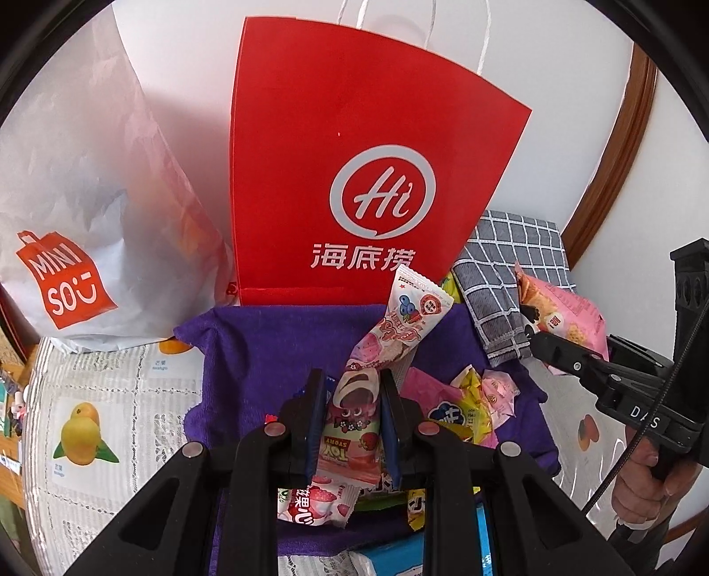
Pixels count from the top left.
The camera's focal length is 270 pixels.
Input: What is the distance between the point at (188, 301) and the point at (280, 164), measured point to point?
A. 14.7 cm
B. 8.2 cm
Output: A.
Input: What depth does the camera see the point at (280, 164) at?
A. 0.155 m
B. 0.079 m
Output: A.
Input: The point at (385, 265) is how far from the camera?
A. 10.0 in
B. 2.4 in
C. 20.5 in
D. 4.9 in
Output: A.
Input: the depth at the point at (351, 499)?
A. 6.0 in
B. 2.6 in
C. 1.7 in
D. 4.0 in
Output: A.
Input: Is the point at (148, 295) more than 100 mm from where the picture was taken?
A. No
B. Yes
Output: B.
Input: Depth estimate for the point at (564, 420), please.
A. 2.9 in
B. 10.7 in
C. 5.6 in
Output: B.
